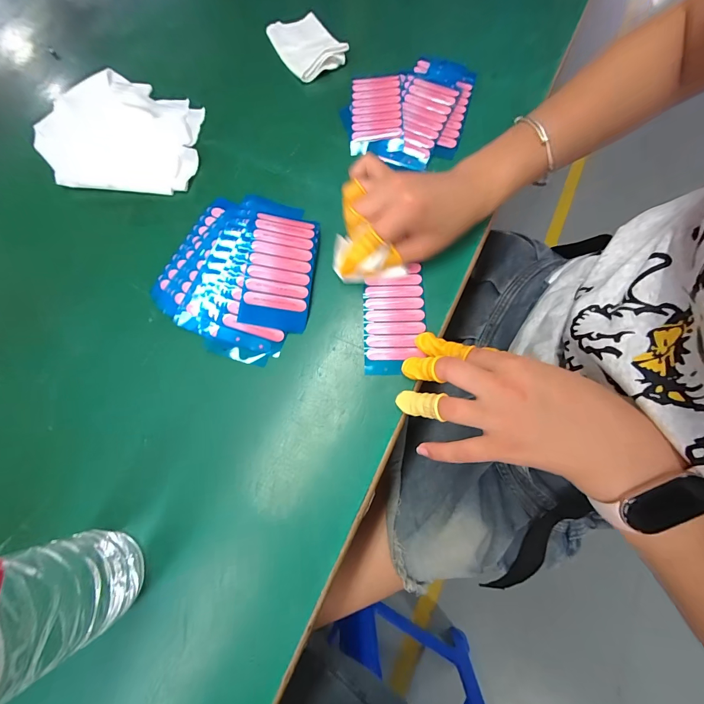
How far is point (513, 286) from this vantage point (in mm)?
425

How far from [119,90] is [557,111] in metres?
0.44

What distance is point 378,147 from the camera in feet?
1.12

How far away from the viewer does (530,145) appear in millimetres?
278

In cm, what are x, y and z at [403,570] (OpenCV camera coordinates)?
(5.5, 23.3, 35.5)

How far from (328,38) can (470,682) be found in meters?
1.11

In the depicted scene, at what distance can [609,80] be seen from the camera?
10.67 inches

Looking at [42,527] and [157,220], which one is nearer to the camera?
[42,527]

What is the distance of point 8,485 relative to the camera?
0.865 feet

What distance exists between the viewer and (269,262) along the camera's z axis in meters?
0.29

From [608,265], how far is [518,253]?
5.63 inches

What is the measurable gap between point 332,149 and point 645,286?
0.30m

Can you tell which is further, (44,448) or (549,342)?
(549,342)

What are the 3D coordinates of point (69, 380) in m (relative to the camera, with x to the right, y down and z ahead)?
(-0.241, 0.024, 0.282)

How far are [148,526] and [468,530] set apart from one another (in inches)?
12.20

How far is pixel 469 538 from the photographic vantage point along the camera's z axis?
1.194 feet

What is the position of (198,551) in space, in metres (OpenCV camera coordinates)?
(-0.116, 0.151, 0.250)

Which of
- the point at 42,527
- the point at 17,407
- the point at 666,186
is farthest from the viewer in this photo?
the point at 666,186

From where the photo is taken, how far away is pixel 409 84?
0.36m

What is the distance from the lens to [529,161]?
27.6 cm

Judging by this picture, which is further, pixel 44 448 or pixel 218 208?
pixel 218 208

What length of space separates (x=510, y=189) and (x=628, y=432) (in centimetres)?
20.6

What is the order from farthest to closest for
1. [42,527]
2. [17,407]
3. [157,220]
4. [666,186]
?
[666,186] → [157,220] → [17,407] → [42,527]
